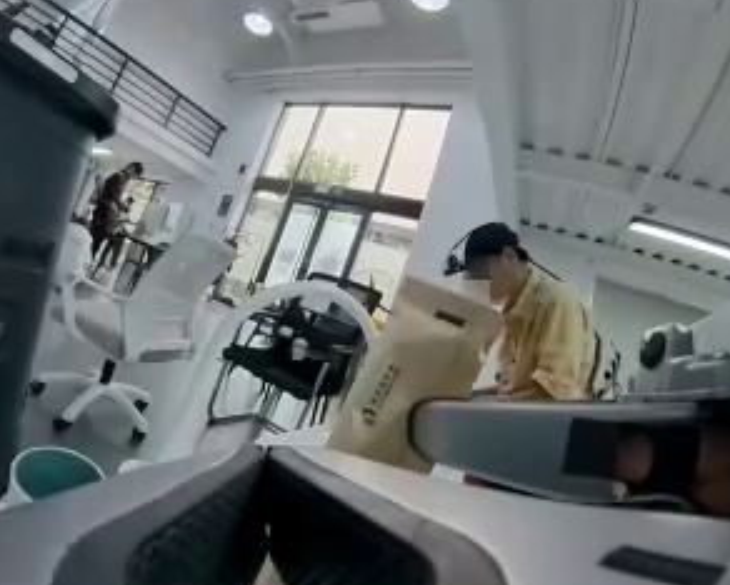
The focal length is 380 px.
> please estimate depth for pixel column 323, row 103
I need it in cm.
595.3 cm
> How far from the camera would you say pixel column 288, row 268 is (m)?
5.821 m
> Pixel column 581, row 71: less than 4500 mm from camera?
Yes
